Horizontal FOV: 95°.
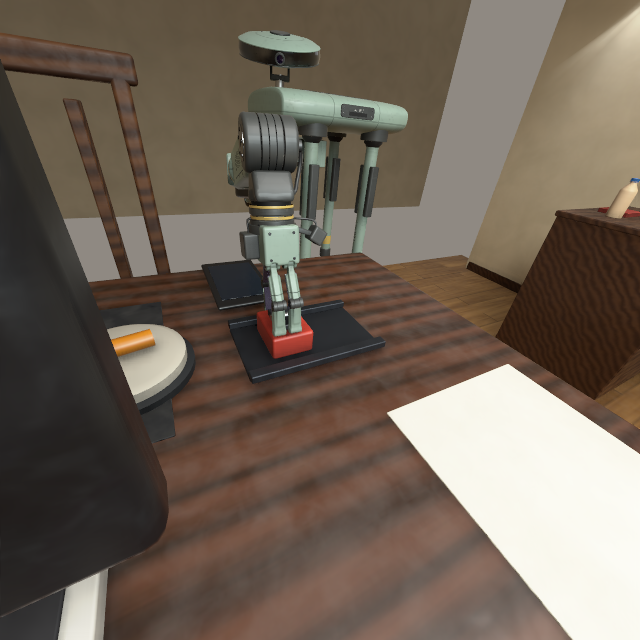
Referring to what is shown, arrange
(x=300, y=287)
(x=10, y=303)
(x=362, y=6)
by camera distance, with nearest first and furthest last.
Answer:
(x=10, y=303) → (x=300, y=287) → (x=362, y=6)

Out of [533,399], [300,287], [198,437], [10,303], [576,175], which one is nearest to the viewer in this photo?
[10,303]

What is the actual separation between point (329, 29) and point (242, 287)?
4.59 meters

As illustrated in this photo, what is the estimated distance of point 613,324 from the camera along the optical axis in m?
1.43

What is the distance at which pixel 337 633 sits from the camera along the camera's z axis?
224 mm

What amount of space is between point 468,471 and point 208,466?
0.30m

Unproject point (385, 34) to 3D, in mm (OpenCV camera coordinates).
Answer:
(876, -3819, 3893)

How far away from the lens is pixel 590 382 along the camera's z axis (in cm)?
155.5

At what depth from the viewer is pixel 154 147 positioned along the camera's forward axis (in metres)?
3.43

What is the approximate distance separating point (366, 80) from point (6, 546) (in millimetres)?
5314

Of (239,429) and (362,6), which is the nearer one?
(239,429)

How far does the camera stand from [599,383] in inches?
59.89

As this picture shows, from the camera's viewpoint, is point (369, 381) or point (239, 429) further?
point (369, 381)

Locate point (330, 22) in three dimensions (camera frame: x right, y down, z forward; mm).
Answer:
(128, -3639, 3559)

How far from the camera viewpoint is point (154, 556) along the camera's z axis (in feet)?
0.83

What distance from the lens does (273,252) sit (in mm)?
401

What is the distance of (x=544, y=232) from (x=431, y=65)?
369.6 cm

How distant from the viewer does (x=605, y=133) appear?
1.97m

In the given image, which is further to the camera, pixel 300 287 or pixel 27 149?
pixel 300 287

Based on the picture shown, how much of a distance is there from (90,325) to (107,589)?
266 millimetres

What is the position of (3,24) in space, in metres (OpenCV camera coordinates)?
(-2.758, -2.575, 2.536)

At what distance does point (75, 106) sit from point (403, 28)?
16.575 ft

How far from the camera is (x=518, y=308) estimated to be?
71.48 inches
